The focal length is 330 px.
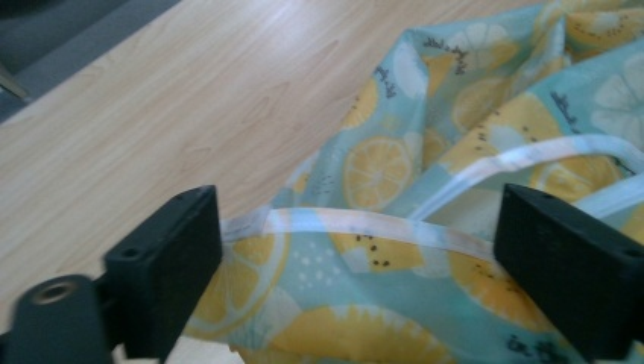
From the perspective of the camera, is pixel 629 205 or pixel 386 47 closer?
pixel 629 205

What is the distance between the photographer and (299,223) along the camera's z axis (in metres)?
0.10

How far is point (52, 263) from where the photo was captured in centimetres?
26.9

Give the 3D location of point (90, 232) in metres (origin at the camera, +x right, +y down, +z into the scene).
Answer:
(-0.196, 0.043, 0.277)

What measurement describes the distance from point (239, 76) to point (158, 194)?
0.459 feet

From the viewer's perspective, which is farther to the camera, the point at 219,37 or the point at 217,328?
the point at 219,37

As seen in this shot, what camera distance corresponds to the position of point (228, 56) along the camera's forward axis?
346 millimetres

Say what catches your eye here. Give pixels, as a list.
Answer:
- cloth (426, 152)

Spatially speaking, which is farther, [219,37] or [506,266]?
[219,37]

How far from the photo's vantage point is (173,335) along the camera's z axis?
0.07 metres

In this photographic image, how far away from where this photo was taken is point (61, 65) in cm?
117.3

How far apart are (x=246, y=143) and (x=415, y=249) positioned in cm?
23.5

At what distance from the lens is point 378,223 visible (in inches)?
3.76

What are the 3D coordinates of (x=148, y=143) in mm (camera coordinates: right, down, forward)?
(-164, -37, 309)

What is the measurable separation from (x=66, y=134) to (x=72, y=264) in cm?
13.6

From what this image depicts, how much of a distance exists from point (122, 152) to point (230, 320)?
27.4 centimetres

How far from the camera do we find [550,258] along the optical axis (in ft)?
0.25

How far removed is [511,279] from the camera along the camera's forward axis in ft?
0.29
